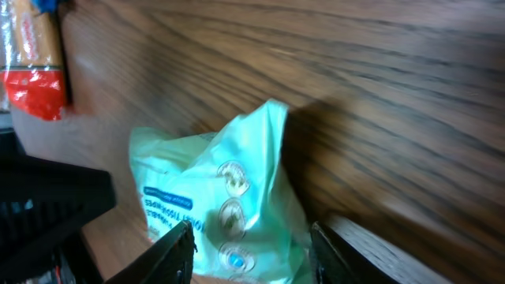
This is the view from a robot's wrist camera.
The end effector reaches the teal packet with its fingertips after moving 0.015 meters left, 0.015 meters up and 0.014 meters forward.
